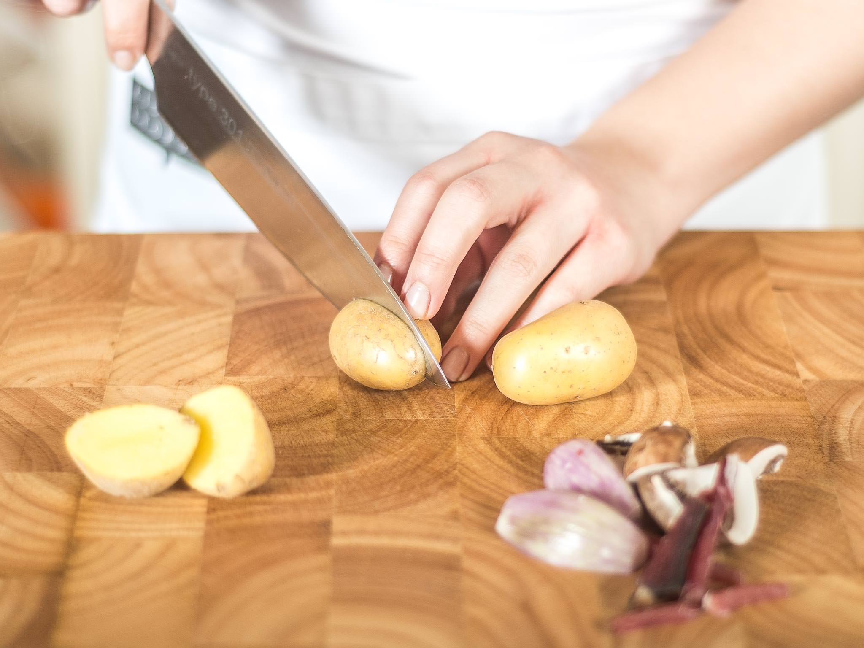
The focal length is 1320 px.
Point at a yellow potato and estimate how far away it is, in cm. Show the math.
Location: (566, 355)
Edges: (495, 376), (632, 334)
Apparent size = sqrt((632 - 495)^2 + (376 - 334)^2) = 143 px
True size: about 6.0 cm
Distance = focal length * true size / apparent size = 1320 * 6.0 / 143 = 55.4 cm
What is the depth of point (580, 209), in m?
0.602
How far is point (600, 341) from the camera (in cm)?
55.1
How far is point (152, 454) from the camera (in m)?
0.510
